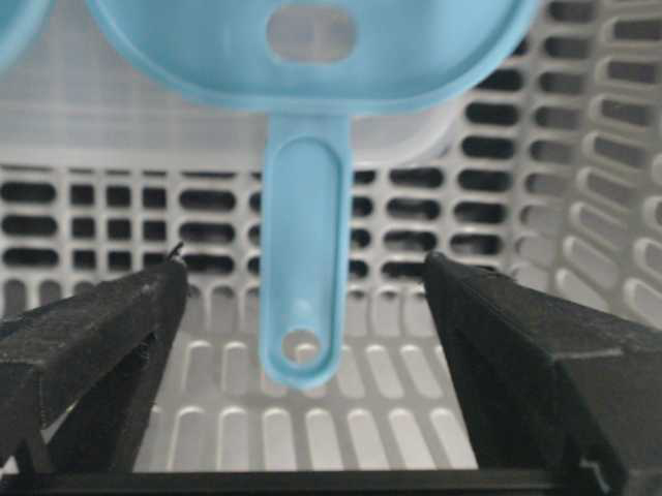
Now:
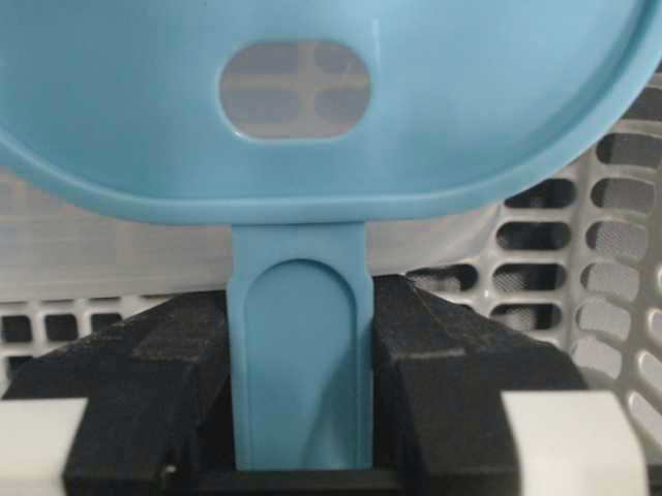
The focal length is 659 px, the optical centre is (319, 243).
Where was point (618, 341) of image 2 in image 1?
[552, 231]
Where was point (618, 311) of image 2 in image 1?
[553, 209]
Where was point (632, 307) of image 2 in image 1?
[563, 203]
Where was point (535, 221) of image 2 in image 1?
[491, 133]
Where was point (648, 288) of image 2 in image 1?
[575, 186]
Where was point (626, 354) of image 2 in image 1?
[558, 242]
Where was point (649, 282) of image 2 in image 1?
[576, 181]
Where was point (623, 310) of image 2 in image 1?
[557, 208]
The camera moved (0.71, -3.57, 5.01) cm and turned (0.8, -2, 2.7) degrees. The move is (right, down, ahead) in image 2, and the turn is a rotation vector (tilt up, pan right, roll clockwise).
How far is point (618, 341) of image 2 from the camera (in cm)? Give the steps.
Match in image 1: (552, 231)
Lens distortion: small
With the camera's turn undone = (552, 231) rotated by (-0.8, 2, -2.7) degrees = (578, 228)
Parallax in y = 228 - 341 = -113 px
Pixels from centre = 228 - 243 = -15 px
Depth = (focal length * move down - pixels from centre * move ahead) / parallax = (659 * (-3.57) - (-15) * 5.01) / (-113) = (-2352.63 - (-75.15)) / (-113) = -2277.48 / (-113) = 20.2 cm
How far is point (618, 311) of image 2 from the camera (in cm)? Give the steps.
Match in image 1: (553, 209)
Lens distortion: small
With the camera's turn undone = (553, 209) rotated by (-0.8, 2, -2.7) degrees = (577, 206)
Parallax in y = 206 - 311 = -105 px
Pixels from centre = 206 - 243 = -37 px
Depth = (focal length * move down - pixels from centre * move ahead) / parallax = (659 * (-3.57) - (-37) * 5.01) / (-105) = (-2352.63 - (-185.37)) / (-105) = -2167.26 / (-105) = 20.6 cm
